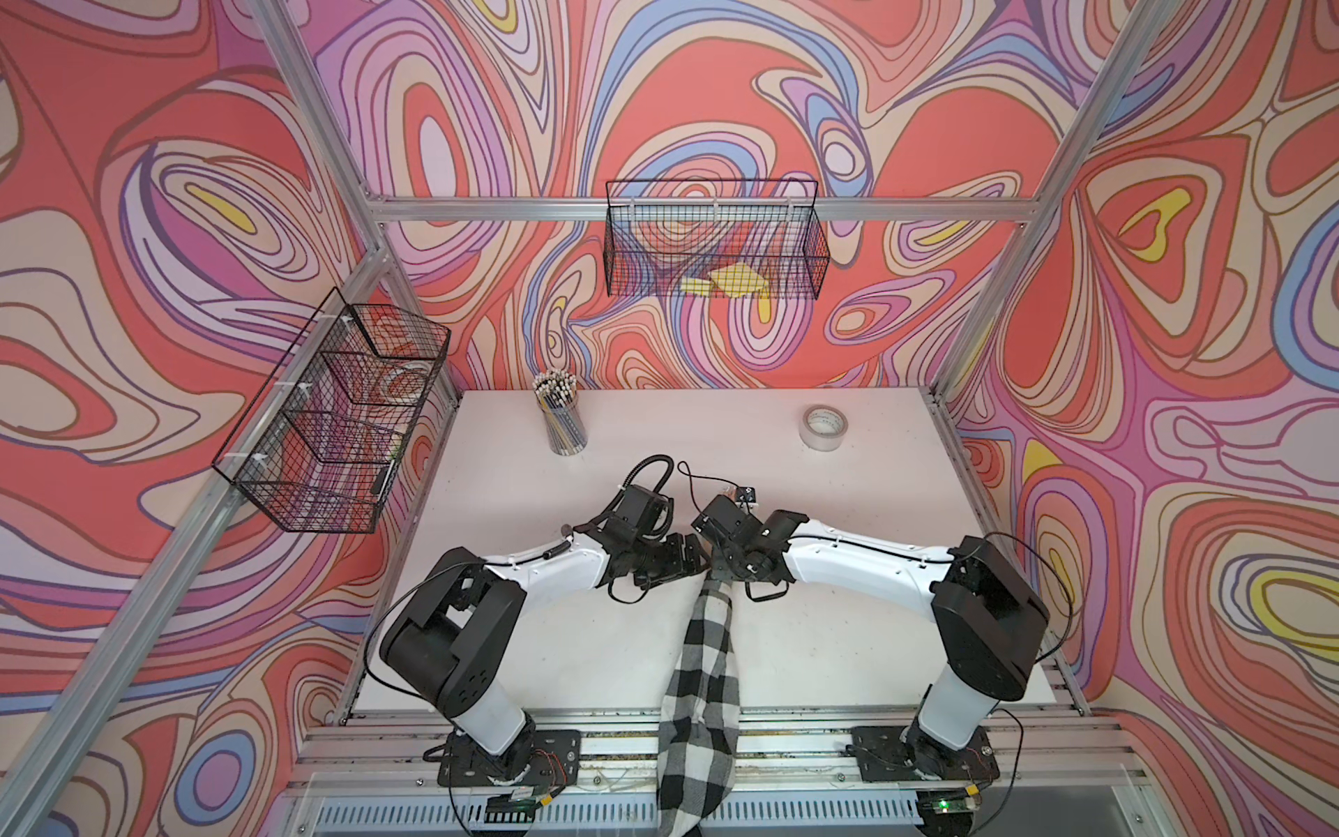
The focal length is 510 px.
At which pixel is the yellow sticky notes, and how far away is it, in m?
(737, 279), 0.926 m
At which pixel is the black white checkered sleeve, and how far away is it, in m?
(698, 730), 0.729 m
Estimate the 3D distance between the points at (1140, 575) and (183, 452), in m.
1.253
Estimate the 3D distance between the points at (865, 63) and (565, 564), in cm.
85.2
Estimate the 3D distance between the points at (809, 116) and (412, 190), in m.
0.688
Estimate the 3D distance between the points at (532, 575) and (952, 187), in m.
0.959
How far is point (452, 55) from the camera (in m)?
0.758
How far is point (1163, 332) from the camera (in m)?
0.692
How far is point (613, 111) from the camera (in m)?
0.822
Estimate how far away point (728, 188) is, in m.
0.920
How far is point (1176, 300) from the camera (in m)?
0.675
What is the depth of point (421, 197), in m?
0.902
